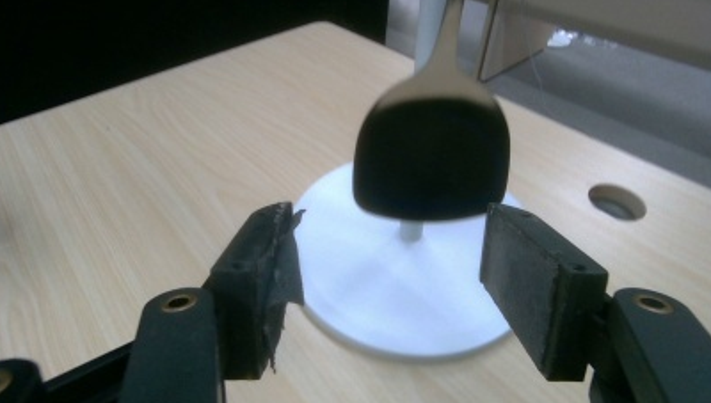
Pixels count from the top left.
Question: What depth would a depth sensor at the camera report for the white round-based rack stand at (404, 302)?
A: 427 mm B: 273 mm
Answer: B

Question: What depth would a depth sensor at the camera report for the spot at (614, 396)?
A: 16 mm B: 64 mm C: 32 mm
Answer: B

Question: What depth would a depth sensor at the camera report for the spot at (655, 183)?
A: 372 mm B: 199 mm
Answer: A

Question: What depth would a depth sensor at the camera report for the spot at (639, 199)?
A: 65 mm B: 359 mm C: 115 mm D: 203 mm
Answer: B

